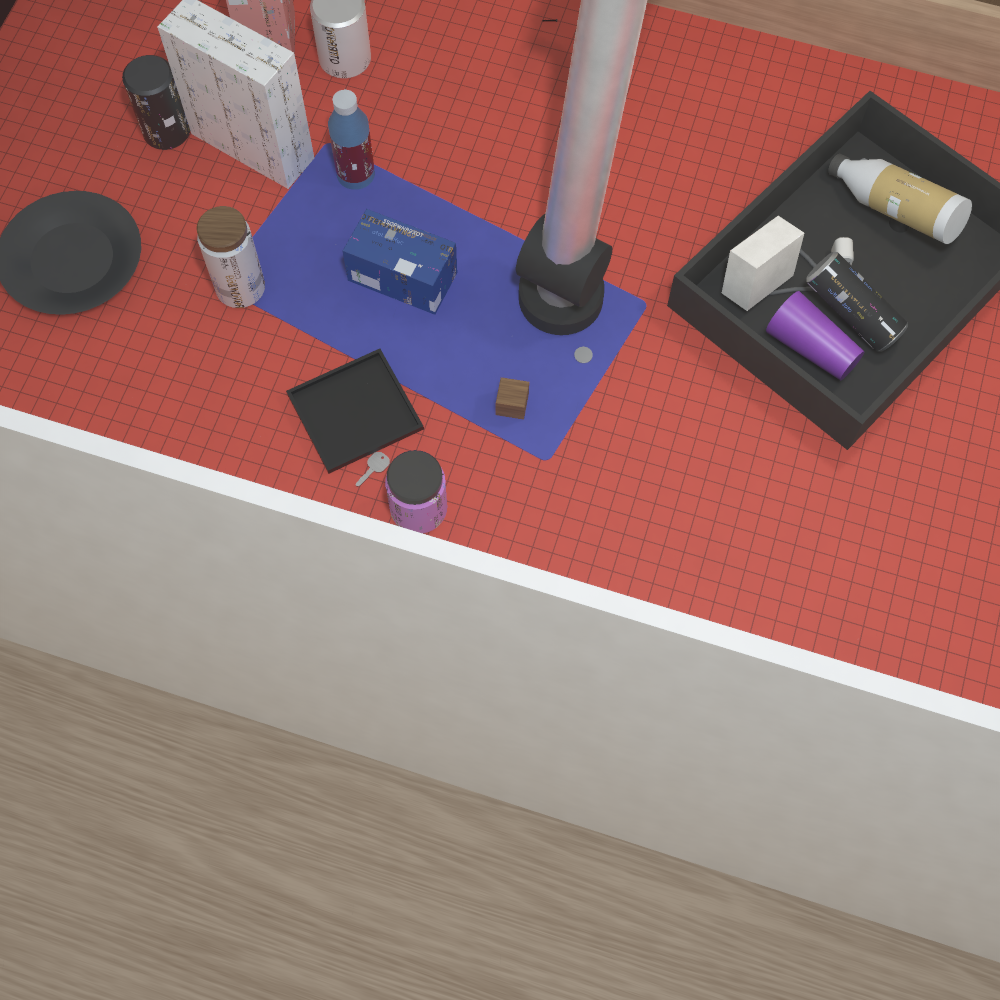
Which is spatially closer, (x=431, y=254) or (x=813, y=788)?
(x=813, y=788)

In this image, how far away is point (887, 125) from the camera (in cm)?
187.9

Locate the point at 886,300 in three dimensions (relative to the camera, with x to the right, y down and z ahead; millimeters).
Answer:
(506, -261, 1827)

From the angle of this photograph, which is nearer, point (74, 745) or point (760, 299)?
point (760, 299)

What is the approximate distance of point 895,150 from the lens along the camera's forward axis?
6.242ft

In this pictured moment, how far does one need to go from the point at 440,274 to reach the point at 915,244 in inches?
25.18

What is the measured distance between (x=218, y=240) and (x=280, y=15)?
389 mm

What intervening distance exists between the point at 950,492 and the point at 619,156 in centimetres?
63.6

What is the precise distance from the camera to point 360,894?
218.4cm

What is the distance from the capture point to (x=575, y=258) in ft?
5.542

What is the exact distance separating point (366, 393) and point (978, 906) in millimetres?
1050

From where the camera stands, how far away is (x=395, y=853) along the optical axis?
7.244ft

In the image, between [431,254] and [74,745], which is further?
[74,745]

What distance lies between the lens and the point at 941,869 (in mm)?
1725

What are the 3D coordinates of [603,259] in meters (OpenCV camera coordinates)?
(0.128, -0.297, 1.720)

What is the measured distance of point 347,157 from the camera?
1826 millimetres

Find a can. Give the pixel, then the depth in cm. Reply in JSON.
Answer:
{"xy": [341, 36], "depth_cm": 188.2}

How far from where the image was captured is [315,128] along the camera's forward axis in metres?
1.932
